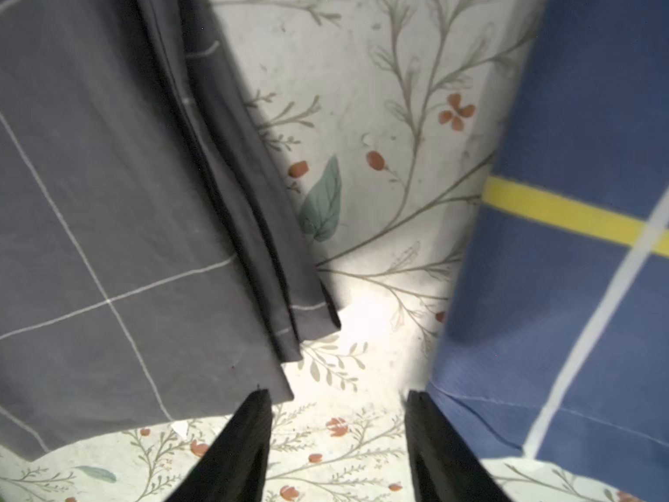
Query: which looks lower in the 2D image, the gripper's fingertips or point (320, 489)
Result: Point (320, 489).
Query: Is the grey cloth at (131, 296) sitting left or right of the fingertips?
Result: Left.
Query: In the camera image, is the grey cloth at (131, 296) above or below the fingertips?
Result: Above.
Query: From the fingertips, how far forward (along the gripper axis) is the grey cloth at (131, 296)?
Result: Around 39 millimeters.
